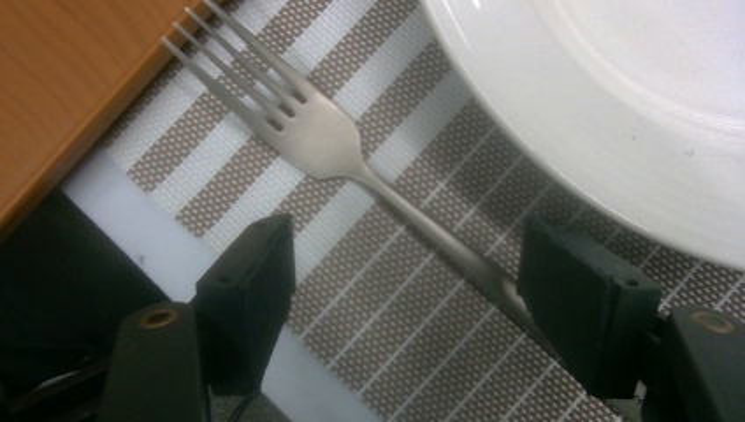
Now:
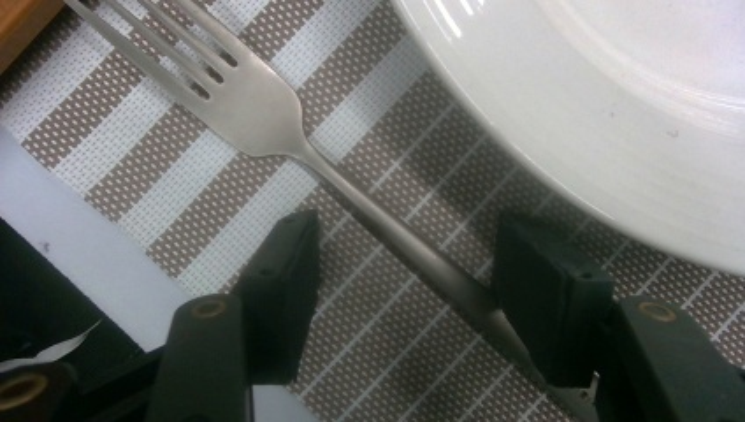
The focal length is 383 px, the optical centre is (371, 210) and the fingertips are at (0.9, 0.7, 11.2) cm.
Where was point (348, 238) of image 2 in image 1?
[400, 250]
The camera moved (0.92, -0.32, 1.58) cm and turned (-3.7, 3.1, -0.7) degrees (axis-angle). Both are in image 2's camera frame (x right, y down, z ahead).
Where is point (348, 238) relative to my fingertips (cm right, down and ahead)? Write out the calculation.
In image 1: (400, 250)
Lens distortion: small
With the camera's turn undone = (400, 250) rotated by (3.7, -3.1, 0.7) degrees = (379, 225)
Disparity in x = 379 - 348 = 31 px
Pixels from centre = 379 - 371 = 8 px
Depth = (focal length * move right - pixels from centre * move ahead) / disparity = (383 * 0.92 - 8 * 1.58) / 31 = (352.36 - 12.64) / 31 = 339.72 / 31 = 11.0 cm
Right of the camera = (x - centre x) * depth / focal length = (348 - 371) * 11.0 / 383 = -0.7 cm
Down from the camera = (y - centre y) * depth / focal length = (238 - 210) * 11.0 / 383 = 0.8 cm
From the fingertips = (right, down, depth) - fingertips = (-0.7, 0.8, 11.0) - (0.9, 0.7, 11.2) = (-1.6, 0.1, -0.2) cm
If I closed now, would that point be between the fingertips? yes
